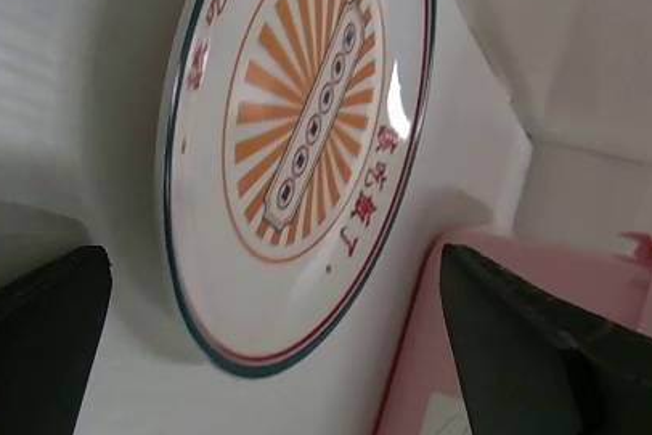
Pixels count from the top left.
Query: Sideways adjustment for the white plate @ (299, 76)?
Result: Right: 0.8 cm
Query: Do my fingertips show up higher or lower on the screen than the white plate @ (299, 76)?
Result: Lower
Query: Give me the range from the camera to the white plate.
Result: 20.2 cm
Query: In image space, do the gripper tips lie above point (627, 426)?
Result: Yes
